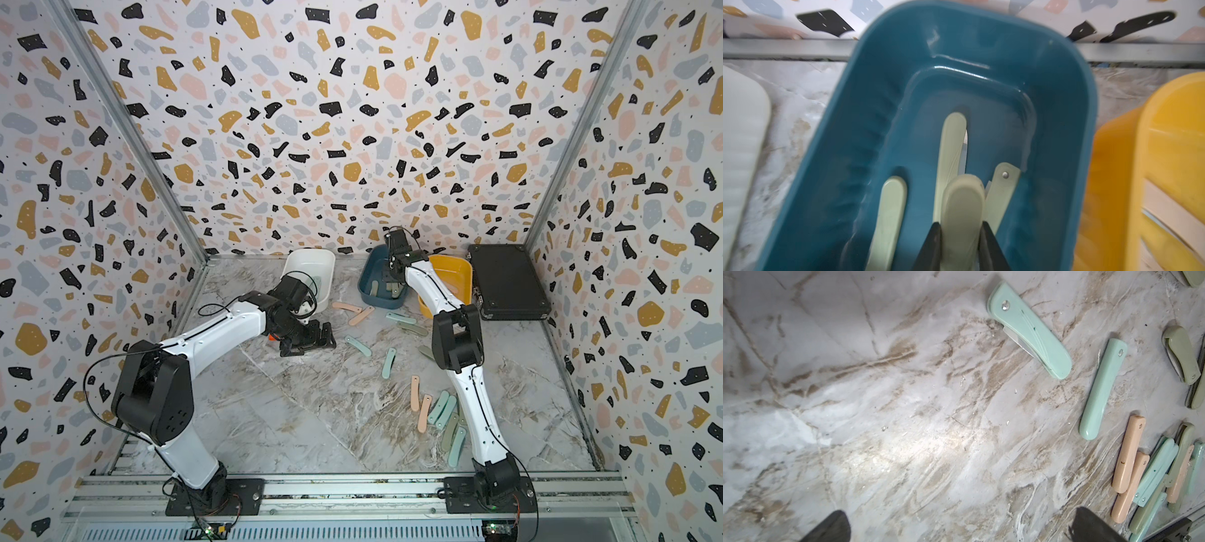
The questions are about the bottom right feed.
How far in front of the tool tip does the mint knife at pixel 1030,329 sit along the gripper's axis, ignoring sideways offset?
10.8cm from the fingertips.

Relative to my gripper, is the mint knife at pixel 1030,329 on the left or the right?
Should be right.

